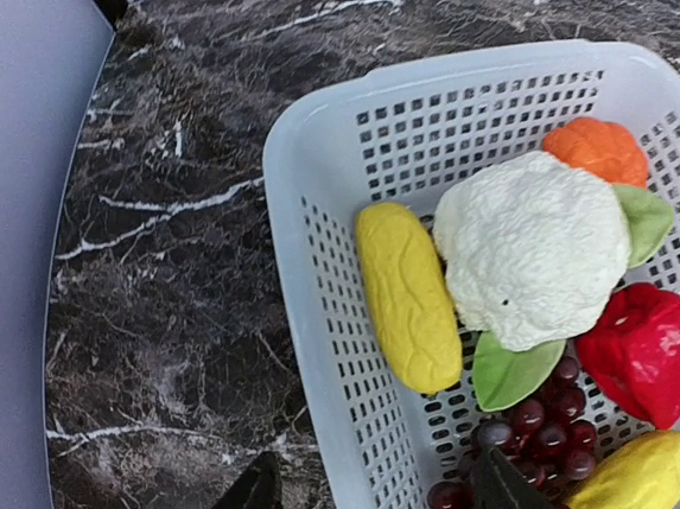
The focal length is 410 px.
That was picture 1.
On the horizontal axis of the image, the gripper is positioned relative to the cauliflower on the left.
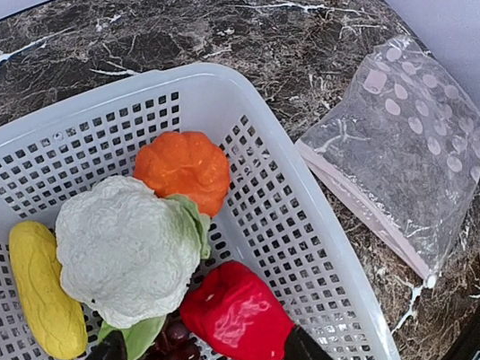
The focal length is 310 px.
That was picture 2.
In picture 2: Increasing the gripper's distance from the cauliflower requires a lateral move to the right.
